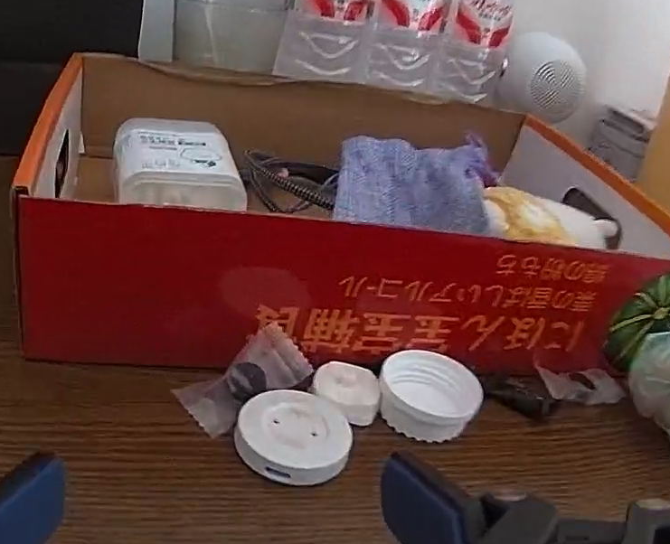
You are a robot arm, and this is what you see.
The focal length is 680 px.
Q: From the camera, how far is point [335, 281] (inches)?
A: ~9.9 inches
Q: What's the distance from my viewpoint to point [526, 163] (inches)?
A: ~19.2 inches
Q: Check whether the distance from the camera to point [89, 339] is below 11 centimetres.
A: no
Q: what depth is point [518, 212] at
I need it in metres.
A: ~0.335 metres
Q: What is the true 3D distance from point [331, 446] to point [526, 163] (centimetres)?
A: ~33.0 centimetres
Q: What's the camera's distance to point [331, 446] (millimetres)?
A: ~228 millimetres
